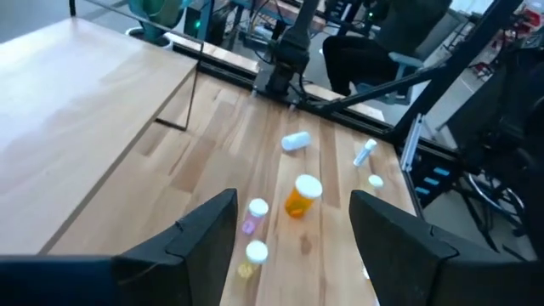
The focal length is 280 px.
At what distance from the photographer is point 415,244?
68mm

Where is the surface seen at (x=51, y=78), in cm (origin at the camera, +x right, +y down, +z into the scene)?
(-25.3, -8.7, 31.0)

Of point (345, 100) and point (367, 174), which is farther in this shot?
point (345, 100)

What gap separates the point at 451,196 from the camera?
2306mm

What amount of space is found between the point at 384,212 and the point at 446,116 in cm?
408.6

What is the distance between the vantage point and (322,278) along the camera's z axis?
1.358 ft

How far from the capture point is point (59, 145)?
0.825 feet

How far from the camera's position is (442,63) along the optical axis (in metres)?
0.635

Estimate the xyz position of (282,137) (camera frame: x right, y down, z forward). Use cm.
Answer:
(2.1, -4.1, 63.5)

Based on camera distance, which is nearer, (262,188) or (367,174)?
(262,188)

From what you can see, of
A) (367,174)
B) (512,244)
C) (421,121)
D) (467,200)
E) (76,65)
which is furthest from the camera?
(467,200)

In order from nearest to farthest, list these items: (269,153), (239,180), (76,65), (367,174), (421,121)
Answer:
(76,65), (239,180), (269,153), (367,174), (421,121)

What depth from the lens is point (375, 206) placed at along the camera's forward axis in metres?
0.089

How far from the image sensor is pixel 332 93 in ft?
2.876

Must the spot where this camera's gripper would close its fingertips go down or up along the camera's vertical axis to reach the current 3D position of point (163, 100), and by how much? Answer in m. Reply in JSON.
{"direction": "up", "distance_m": 0.089}

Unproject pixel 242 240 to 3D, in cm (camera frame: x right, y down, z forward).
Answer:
(-4.7, 12.8, 41.6)

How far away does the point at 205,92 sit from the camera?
2.164 feet

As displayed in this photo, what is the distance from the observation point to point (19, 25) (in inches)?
77.19

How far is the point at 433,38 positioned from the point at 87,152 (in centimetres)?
249.6

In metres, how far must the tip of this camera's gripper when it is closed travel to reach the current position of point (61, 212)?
0.203

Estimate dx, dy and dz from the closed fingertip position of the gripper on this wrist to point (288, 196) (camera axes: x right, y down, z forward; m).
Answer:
(0.016, 0.053, 0.370)

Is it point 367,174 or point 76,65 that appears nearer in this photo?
point 76,65

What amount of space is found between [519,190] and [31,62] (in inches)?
118.15

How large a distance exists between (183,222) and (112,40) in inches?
17.51

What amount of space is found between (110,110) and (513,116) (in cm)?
93.9

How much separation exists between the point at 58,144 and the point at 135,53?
8.29 inches

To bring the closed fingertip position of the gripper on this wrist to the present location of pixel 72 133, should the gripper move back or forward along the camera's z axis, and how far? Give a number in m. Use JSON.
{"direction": "forward", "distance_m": 0.156}
